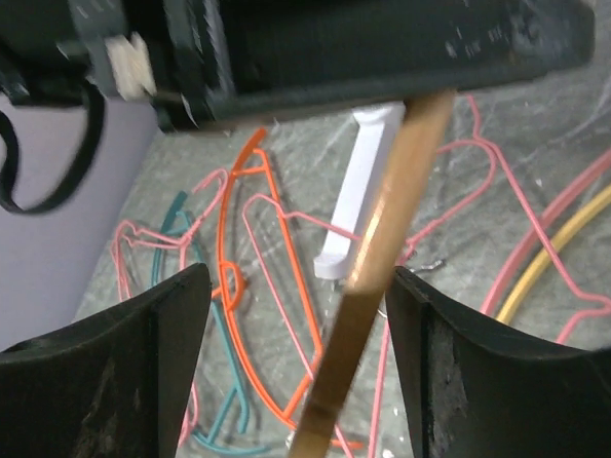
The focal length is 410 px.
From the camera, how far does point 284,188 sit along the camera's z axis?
1.552 ft

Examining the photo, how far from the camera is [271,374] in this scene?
375mm

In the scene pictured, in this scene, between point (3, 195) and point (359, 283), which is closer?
point (359, 283)

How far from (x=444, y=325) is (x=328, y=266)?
0.266 meters

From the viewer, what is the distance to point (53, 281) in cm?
67.8

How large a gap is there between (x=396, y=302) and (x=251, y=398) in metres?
0.318

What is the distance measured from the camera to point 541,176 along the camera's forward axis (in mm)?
296

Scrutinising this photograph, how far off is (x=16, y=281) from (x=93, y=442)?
2.352 ft

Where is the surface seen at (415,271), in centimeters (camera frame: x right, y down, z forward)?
(8.9, 3.5, 32.7)

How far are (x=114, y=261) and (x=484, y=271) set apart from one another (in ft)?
1.894

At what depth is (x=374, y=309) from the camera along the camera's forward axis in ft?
0.362

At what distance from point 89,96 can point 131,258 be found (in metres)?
0.562

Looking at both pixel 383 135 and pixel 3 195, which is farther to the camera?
pixel 383 135

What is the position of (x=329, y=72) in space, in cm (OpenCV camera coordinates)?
(0.5, -3.3, 8.5)

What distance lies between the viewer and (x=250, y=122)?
90mm

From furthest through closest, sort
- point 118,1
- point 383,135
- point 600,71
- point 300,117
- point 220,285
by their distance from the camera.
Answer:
point 383,135 → point 600,71 → point 220,285 → point 300,117 → point 118,1

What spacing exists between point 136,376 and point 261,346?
34.2 cm

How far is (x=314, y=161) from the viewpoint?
0.461m

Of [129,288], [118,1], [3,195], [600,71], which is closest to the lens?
[118,1]

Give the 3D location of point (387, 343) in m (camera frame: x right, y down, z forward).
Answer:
(0.019, 0.026, 0.093)

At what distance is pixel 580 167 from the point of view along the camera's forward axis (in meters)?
0.281

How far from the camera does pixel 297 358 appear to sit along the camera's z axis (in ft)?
1.199
